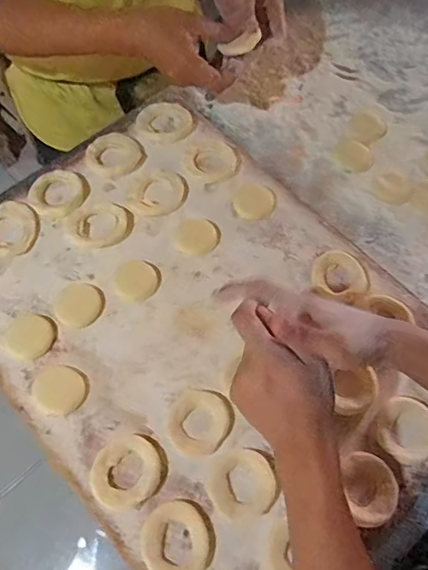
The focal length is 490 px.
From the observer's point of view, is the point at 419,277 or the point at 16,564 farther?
the point at 16,564

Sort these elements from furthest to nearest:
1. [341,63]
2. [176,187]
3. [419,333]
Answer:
[341,63], [176,187], [419,333]

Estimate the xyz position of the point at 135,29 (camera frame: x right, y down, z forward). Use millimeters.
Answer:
(-93, -303, 593)

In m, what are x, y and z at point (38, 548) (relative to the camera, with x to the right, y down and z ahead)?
(-0.541, 0.811, 1.521)

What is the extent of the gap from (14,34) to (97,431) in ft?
1.567

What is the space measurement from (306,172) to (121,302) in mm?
304

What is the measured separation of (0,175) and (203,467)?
5.677 ft

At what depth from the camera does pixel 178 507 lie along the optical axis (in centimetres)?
48.7

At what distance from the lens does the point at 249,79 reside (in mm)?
742

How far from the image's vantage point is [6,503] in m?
1.542

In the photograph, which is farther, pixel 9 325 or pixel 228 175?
pixel 228 175

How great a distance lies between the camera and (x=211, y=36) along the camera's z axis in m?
0.630

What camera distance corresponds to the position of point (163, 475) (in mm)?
500

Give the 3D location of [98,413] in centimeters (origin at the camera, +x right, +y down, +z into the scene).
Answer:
(-12.4, 13.9, 53.1)

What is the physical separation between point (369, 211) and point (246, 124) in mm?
218

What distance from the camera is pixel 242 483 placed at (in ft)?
1.614

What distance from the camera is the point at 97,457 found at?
1.656 ft

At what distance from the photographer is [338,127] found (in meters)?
0.701

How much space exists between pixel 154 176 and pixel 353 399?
0.372 m

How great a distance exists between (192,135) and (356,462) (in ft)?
1.526

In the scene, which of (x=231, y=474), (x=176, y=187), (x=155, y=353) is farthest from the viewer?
(x=176, y=187)

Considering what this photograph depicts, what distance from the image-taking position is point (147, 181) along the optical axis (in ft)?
2.131

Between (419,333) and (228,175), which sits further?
(228,175)
